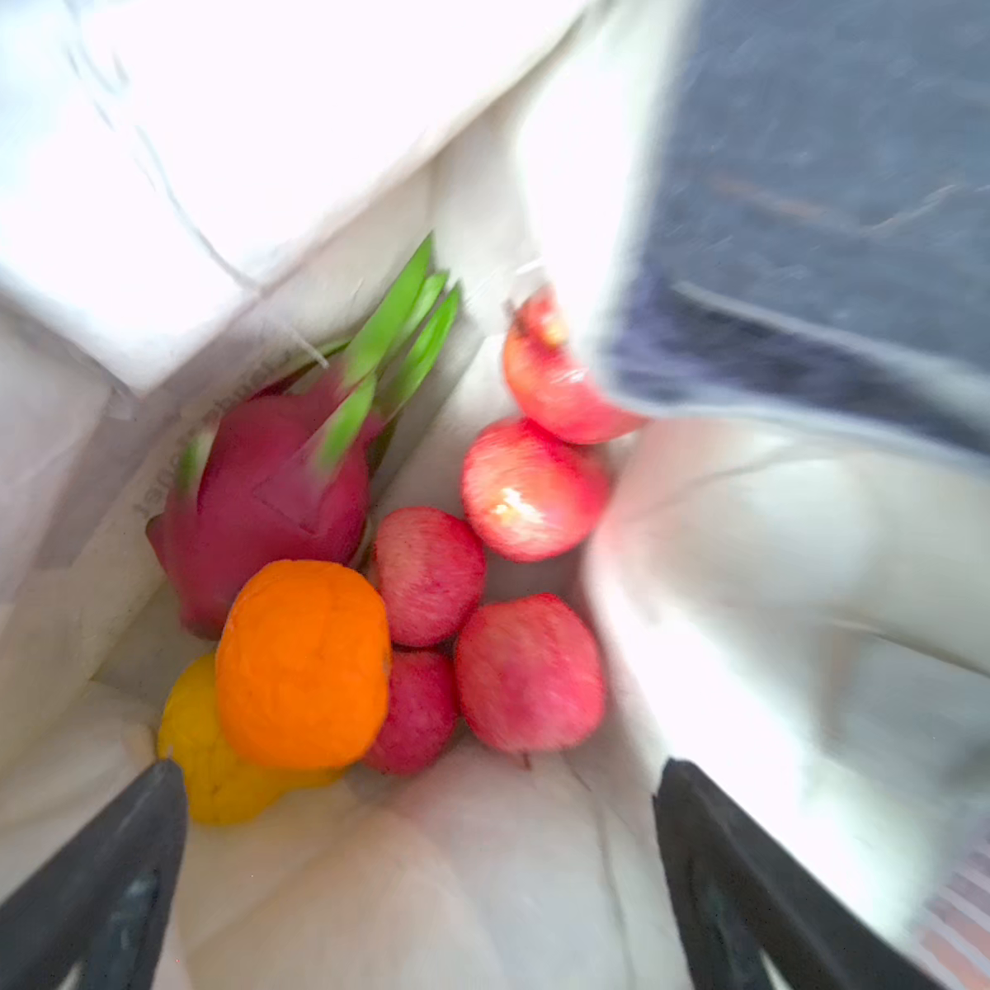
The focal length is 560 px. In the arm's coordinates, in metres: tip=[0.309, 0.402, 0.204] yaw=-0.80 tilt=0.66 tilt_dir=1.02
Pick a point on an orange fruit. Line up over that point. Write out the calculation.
Orange fruit: pixel (305, 662)
Spot straight below the gripper: (472, 672)
Gap right in the image ≈ -0.047 m
Gap up in the image ≈ 0.011 m
Image right, in the arm's axes = (cos(yaw), sin(yaw)) = (cos(-0.80), sin(-0.80)) = (0.697, -0.717)
Image up, in the arm's axes = (-sin(yaw), cos(yaw)) = (0.717, 0.697)
Move = gap right × image right + gap up × image up = -0.047 × (0.697, -0.717) + 0.011 × (0.717, 0.697) = (-0.025, 0.041) m
Target = tip + move = (0.309, 0.402) + (-0.025, 0.041) = (0.284, 0.443) m
Length of the move = √((-0.025)² + 0.041²) = 0.048 m
Lined up already (within 0.02 m)? 0.048 ≥ 0.02, so no
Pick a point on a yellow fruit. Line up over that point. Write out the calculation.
Yellow fruit: pixel (210, 773)
Spot straight below the gripper: (472, 672)
Gap right in the image ≈ -0.105 m
Gap up in the image ≈ -0.038 m
Image right, in the arm's axes = (cos(yaw), sin(yaw)) = (cos(-0.80), sin(-0.80)) = (0.697, -0.717)
Image up, in the arm's axes = (-sin(yaw), cos(yaw)) = (0.717, 0.697)
Move = gap right × image right + gap up × image up = -0.105 × (0.697, -0.717) + (-0.038) × (0.717, 0.697) = (-0.100, 0.049) m
Target = tip + move = (0.309, 0.402) + (-0.100, 0.049) = (0.209, 0.451) m
Length of the move = √((-0.100)² + 0.049²) = 0.111 m
Lined up already (within 0.02 m)? 0.111 ≥ 0.02, so no
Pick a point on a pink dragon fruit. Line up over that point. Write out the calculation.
Pink dragon fruit: pixel (272, 488)
Spot straight below the gripper: (472, 672)
Gap right in the image ≈ -0.075 m
Gap up in the image ≈ 0.067 m
Image right, in the arm's axes = (cos(yaw), sin(yaw)) = (cos(-0.80), sin(-0.80)) = (0.697, -0.717)
Image up, in the arm's axes = (-sin(yaw), cos(yaw)) = (0.717, 0.697)
Move = gap right × image right + gap up × image up = -0.075 × (0.697, -0.717) + 0.067 × (0.717, 0.697) = (-0.004, 0.100) m
Target = tip + move = (0.309, 0.402) + (-0.004, 0.100) = (0.305, 0.502) m
Length of the move = √((-0.004)² + 0.100²) = 0.100 m
Lined up already (within 0.02 m)? 0.100 ≥ 0.02, so no
